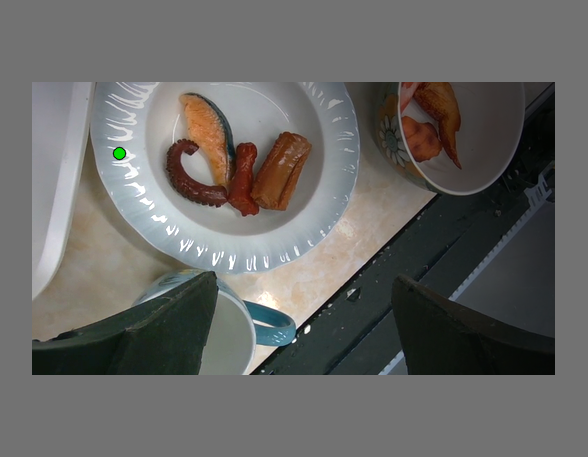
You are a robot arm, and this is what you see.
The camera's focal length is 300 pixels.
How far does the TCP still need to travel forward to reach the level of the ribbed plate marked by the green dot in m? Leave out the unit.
0.106

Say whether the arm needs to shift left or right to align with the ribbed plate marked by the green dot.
left

